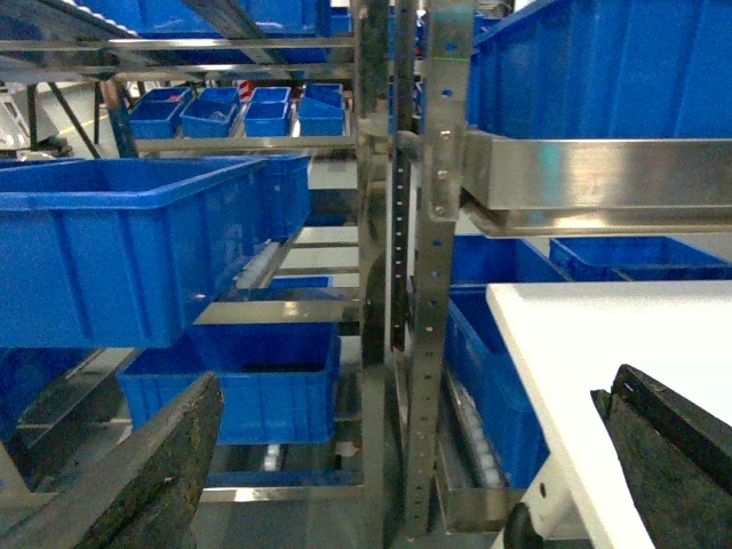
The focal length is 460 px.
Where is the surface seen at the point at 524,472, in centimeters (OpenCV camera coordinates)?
(23.1, 29.2, 73.4)

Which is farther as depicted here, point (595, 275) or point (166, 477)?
point (595, 275)

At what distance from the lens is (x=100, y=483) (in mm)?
68

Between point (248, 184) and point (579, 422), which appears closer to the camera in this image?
point (579, 422)

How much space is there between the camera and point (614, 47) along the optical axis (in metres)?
0.441

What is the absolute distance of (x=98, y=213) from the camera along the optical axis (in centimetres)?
43.8

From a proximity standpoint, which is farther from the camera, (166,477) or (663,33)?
(663,33)

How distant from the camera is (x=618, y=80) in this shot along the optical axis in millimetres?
450

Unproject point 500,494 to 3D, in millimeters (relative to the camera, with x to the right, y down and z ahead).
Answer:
(197, 333, 750)

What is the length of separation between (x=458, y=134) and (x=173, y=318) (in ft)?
1.306

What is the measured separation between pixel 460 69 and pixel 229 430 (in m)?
0.776

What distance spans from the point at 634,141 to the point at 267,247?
672 mm

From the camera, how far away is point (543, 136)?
535 millimetres

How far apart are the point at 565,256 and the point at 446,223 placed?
85.6 cm

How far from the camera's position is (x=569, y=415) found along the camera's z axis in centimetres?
38.1

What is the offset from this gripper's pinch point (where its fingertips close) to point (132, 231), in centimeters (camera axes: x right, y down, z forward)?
(-25.0, -7.9, 35.4)

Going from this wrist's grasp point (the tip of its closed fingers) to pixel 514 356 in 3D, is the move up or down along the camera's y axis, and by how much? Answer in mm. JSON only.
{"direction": "down", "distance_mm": 47}

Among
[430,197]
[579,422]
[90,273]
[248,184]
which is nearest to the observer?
[579,422]

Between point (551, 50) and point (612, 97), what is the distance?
0.091m

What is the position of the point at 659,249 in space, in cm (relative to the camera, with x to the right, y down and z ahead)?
(90.2, -12.6, 148.9)

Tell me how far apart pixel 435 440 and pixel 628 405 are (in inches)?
31.69

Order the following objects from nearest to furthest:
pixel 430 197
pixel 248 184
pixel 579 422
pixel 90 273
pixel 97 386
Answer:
pixel 579 422 → pixel 90 273 → pixel 430 197 → pixel 248 184 → pixel 97 386

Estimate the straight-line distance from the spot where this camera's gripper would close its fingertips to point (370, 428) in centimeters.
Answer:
72.8

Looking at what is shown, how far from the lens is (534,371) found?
1.418ft

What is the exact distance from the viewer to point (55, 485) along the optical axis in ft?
2.826

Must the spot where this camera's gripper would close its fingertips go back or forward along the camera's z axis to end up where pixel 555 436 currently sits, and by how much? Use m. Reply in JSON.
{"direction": "forward", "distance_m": 0.269}

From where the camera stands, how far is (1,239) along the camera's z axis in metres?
0.449
